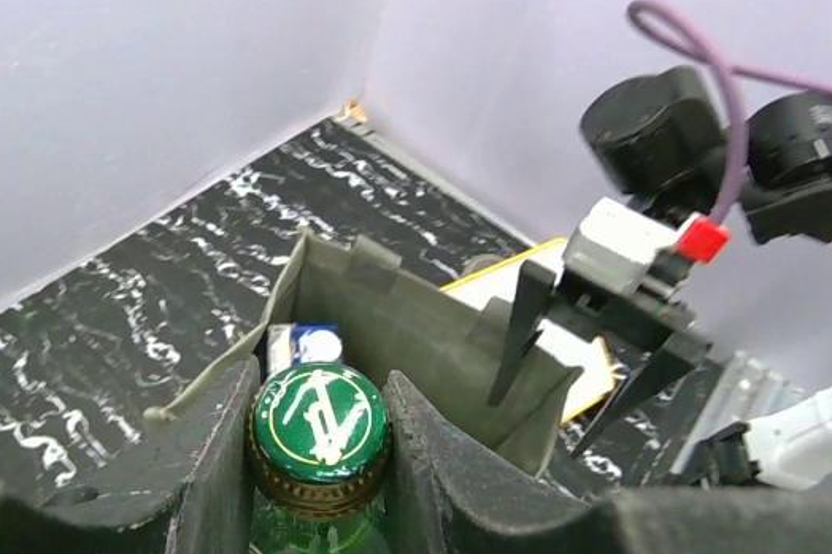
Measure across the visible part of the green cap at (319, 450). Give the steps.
Actual span ≈ 2.8 cm
Edge pixels: (319, 364), (319, 515)
Apparent span = 515 - 364 = 151 px
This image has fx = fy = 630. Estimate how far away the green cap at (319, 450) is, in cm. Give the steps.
Depth = focal length * actual span / apparent span = 630 * 2.8 / 151 = 11.7 cm
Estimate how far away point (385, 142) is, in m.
1.120
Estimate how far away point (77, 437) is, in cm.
67.8
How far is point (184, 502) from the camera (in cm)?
7.0
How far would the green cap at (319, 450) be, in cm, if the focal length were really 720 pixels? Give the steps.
Depth = focal length * actual span / apparent span = 720 * 2.8 / 151 = 13.4 cm
